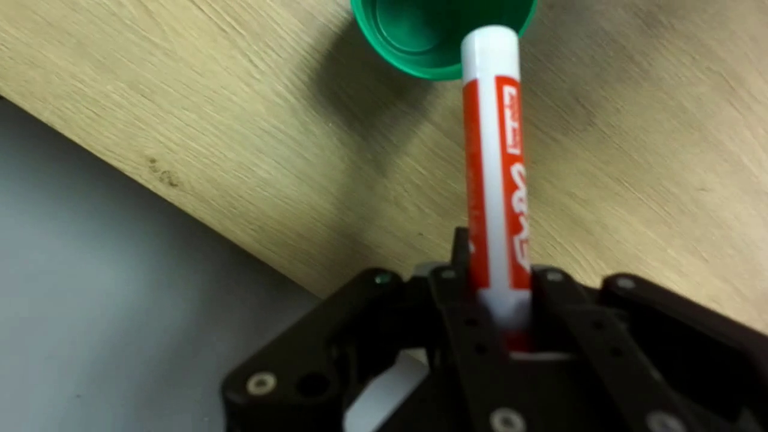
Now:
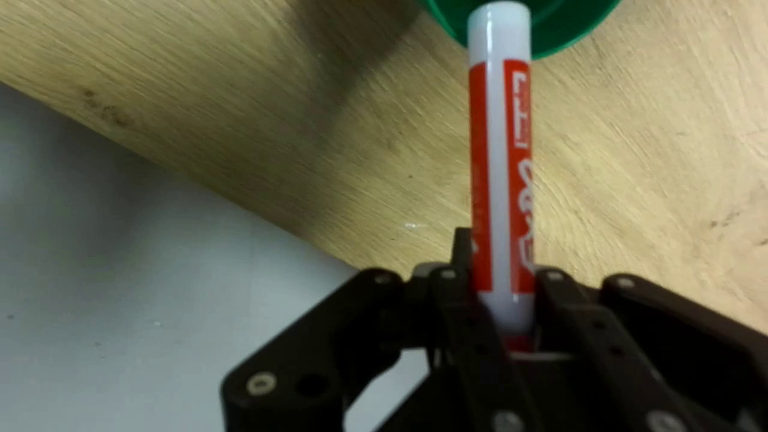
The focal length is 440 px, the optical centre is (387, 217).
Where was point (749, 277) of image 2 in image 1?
out of view
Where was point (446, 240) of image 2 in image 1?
hidden
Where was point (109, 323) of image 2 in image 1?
[162, 412]
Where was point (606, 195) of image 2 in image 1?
[634, 257]
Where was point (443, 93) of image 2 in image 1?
[442, 153]
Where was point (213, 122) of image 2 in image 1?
[245, 182]
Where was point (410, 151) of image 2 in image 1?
[417, 209]
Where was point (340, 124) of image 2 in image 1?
[351, 183]
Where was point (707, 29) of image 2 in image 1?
[695, 85]
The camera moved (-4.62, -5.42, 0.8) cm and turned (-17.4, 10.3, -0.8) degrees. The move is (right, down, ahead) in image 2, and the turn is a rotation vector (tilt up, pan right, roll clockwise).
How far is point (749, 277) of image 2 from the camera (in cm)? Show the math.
Match in image 1: out of view, so can't triangulate
Depth ≈ 43.9 cm
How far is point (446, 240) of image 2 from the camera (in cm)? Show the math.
Match in image 1: hidden, so can't triangulate
Depth ≈ 32.7 cm
